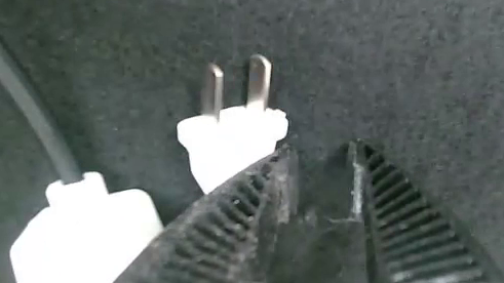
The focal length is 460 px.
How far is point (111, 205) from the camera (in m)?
0.116
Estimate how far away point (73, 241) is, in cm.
11.3
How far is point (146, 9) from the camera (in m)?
0.103
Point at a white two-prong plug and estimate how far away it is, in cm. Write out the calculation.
Position in the image: (226, 140)
Edge pixels: (209, 64), (250, 164)
Span in pixels = sqrt((250 - 209)^2 + (164 - 64)^2) = 108 px
Real span: about 2.8 cm
Distance from the camera = focal length * real span / span in pixels = 460 * 2.8 / 108 = 11.9 cm
